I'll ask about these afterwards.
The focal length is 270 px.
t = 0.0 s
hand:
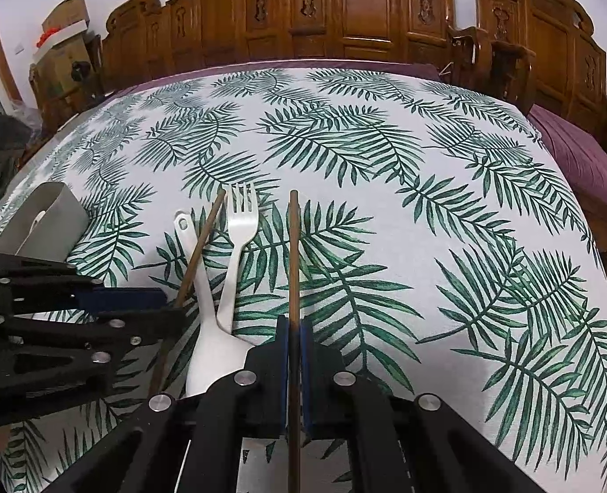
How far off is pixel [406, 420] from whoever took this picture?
6.4 cm
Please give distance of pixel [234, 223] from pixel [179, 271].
5.5 cm
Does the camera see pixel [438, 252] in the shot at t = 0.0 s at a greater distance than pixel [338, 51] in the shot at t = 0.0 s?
no
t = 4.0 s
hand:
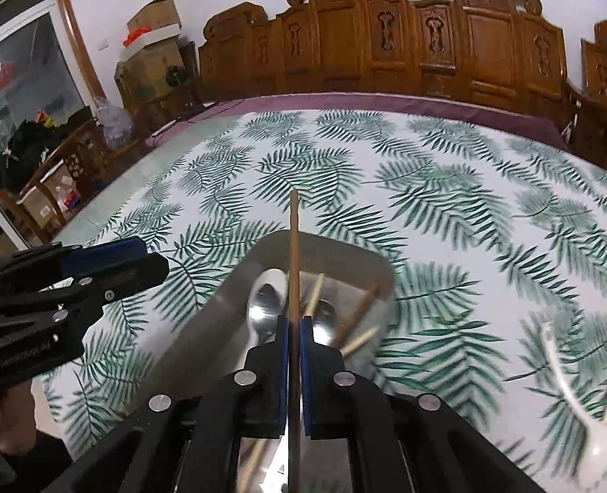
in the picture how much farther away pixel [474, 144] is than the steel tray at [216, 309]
19.0 cm
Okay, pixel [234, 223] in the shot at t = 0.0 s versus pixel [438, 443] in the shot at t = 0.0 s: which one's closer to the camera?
pixel [438, 443] in the shot at t = 0.0 s
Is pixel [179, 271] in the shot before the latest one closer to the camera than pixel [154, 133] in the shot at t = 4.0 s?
yes
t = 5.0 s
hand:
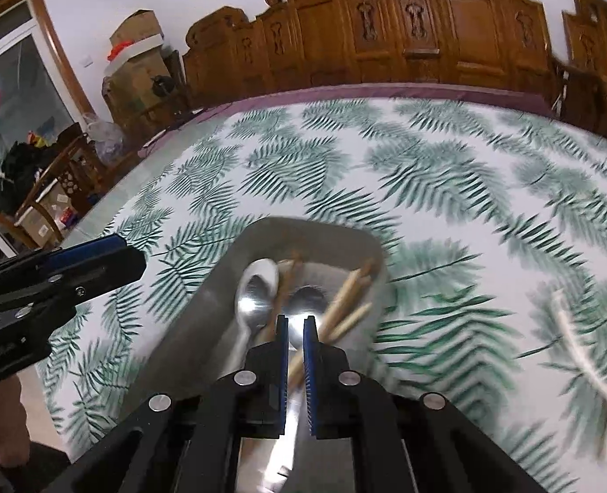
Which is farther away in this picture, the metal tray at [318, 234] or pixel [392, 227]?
pixel [392, 227]
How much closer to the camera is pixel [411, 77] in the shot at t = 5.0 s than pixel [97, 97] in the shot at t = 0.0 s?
36.7 cm
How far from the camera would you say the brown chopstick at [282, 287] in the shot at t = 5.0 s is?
22.9 cm
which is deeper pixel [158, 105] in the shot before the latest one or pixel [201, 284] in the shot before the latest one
pixel [158, 105] in the shot before the latest one
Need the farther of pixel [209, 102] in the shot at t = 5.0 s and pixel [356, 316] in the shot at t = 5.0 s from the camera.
pixel [209, 102] in the shot at t = 5.0 s
